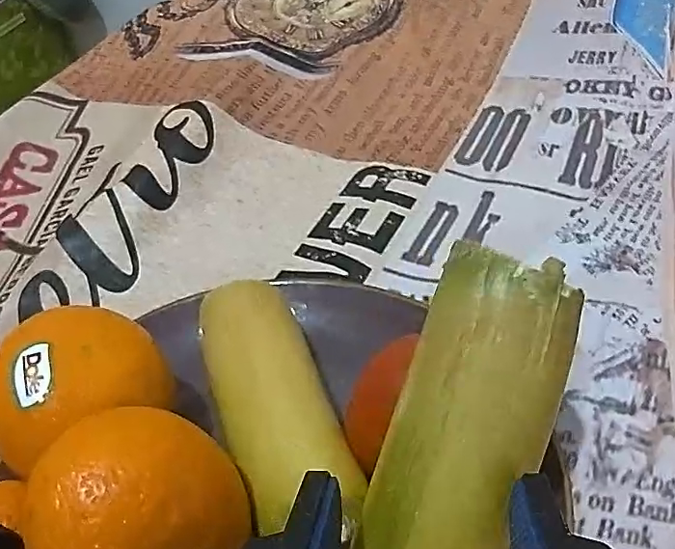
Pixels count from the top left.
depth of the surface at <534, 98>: 33.0 cm
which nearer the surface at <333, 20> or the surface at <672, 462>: The surface at <672, 462>
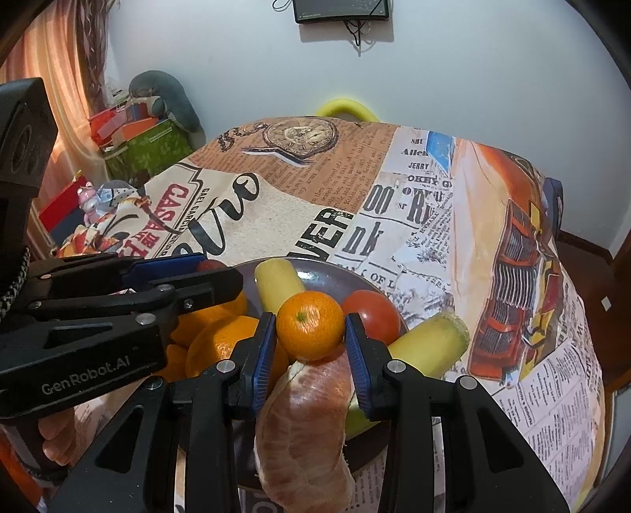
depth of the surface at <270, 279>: 18.5 cm
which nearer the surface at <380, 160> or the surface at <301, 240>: The surface at <301, 240>
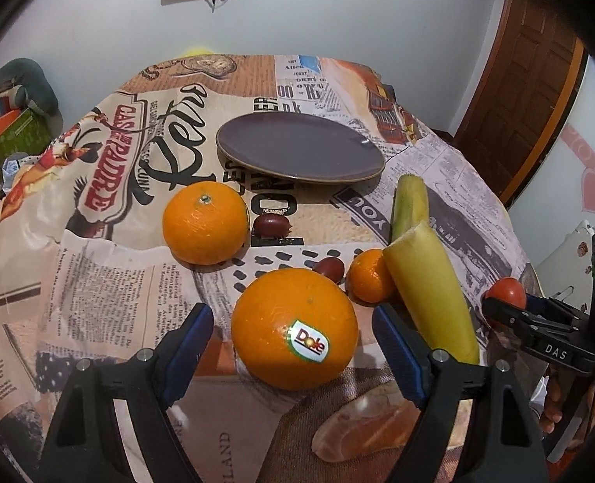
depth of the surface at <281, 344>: 9.4 cm
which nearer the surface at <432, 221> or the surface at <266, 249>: The surface at <266, 249>
